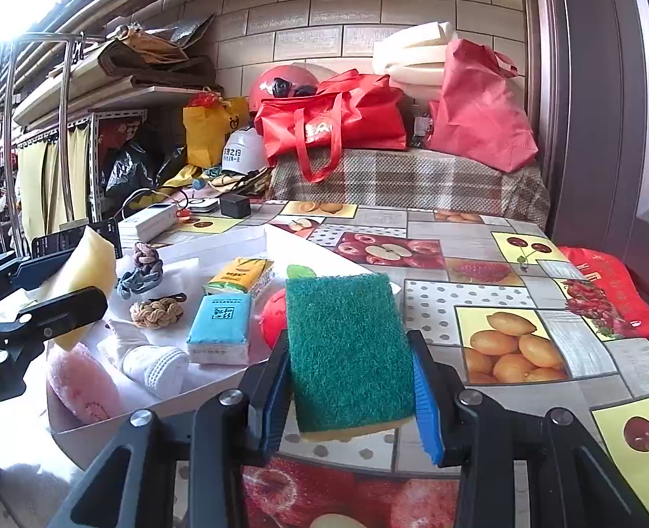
the spot at (576, 134) camera depth:
52.9 cm.
sensor-to-spot at (356, 115) distance:
70.2 cm.
depth offset the spot at (530, 107) relative to the spot at (173, 351):
49.2 cm.
measured depth of the spot at (516, 229):
52.3 cm.
measured depth of the spot at (242, 15):
97.5 cm.
the spot at (102, 177) to the spot at (356, 115) dist:
98.4 cm.
the spot at (102, 177) depth value:
96.8 cm.
the spot at (173, 351) ↔ the spot at (242, 15) distance:
136.1 cm.
